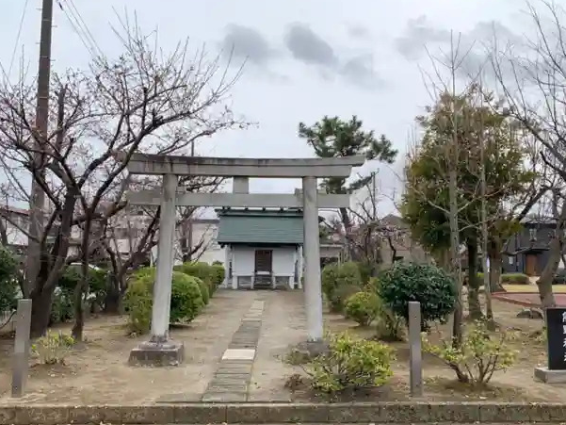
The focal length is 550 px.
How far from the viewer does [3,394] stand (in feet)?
22.6

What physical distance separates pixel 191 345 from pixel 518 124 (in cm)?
835

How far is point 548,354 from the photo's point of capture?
308 inches

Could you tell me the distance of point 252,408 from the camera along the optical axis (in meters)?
6.45

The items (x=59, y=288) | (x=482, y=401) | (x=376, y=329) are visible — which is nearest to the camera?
(x=482, y=401)

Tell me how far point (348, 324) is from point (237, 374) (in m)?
6.51

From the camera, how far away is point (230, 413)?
6.43 m

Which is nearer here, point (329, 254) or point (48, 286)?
point (48, 286)

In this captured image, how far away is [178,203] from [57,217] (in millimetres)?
2886

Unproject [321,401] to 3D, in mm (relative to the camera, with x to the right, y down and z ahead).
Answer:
(465, 2279, 6602)

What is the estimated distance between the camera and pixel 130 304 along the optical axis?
12.4 metres

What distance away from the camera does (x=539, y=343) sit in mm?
11079

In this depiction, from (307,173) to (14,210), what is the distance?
12383 millimetres

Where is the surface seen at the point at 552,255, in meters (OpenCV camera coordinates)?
(6.48, 1.04, 13.28)

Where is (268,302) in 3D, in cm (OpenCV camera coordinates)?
(-56, 355, 2178)

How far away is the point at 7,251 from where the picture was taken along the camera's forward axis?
380 inches

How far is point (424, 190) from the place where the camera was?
13.9 meters

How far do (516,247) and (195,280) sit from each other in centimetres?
4037

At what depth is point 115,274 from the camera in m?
16.9

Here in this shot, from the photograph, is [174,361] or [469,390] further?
[174,361]

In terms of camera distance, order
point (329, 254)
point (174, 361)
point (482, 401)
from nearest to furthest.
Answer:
1. point (482, 401)
2. point (174, 361)
3. point (329, 254)

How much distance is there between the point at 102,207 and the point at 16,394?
32.0 ft

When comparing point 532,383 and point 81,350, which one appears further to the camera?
point 81,350
